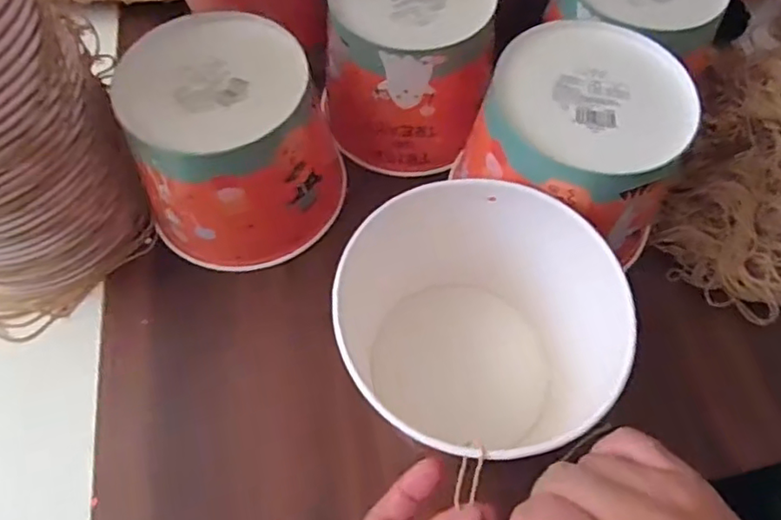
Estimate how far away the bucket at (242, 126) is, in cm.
46.7
